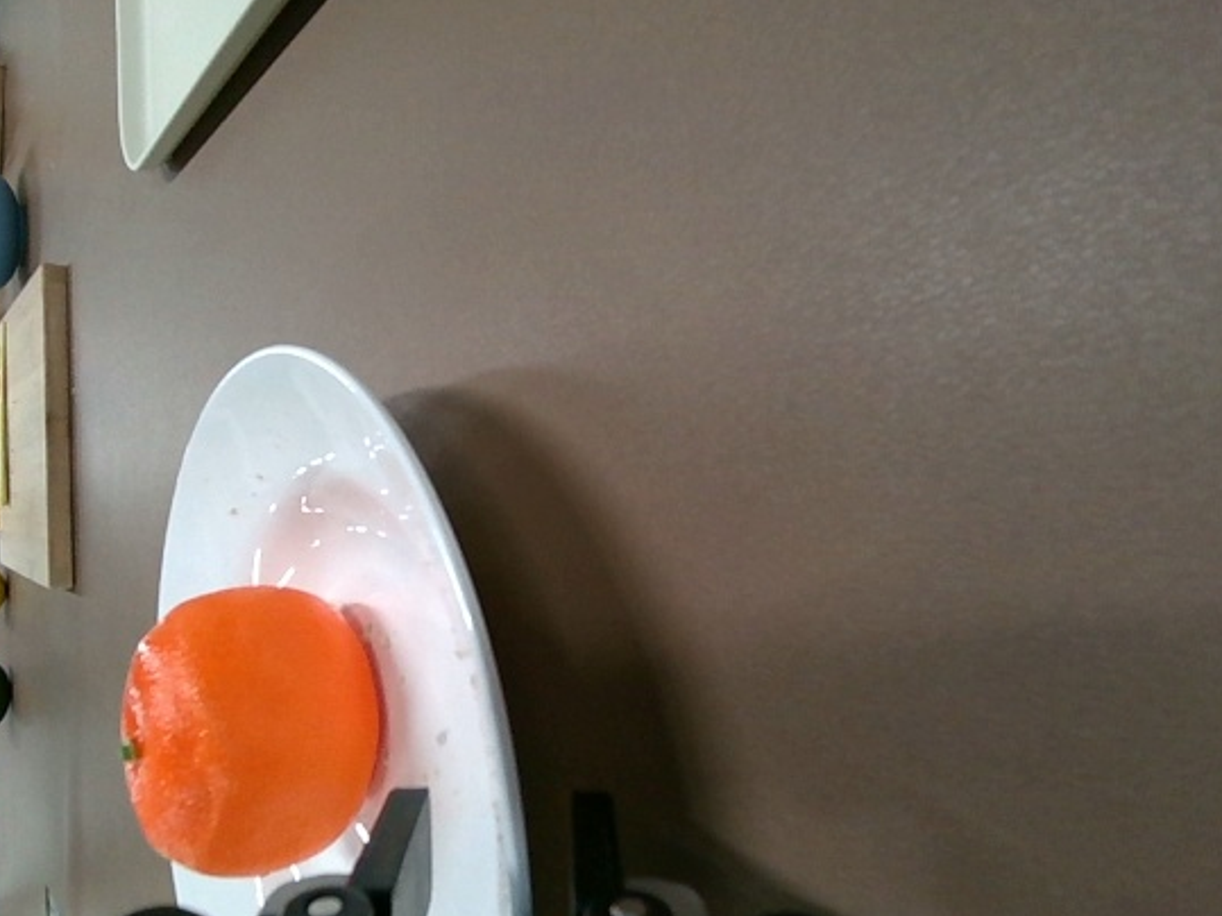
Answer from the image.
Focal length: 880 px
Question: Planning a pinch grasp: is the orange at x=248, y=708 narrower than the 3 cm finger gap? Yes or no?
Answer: No

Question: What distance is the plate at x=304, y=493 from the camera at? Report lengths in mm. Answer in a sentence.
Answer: The plate at x=304, y=493 is at a depth of 251 mm.

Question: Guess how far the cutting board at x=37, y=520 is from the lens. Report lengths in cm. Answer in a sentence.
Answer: From the viewpoint of this photo, the cutting board at x=37, y=520 is 68.3 cm away.

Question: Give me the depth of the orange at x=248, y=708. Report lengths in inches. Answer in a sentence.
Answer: The range from the camera to the orange at x=248, y=708 is 8.2 in.

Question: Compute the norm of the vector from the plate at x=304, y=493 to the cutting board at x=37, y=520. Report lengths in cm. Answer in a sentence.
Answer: A string stretched from the plate at x=304, y=493 to the cutting board at x=37, y=520 would measure 54.7 cm.

